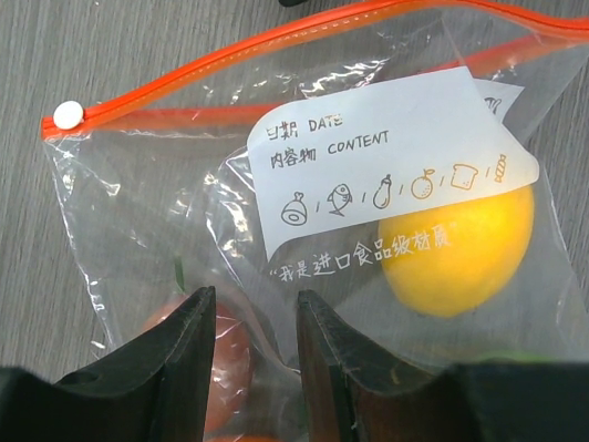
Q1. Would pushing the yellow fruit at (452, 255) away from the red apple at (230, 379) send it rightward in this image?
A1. yes

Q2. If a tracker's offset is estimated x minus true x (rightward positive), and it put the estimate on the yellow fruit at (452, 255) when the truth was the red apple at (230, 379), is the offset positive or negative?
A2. positive

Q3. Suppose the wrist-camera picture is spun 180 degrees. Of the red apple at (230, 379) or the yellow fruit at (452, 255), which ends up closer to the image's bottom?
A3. the yellow fruit

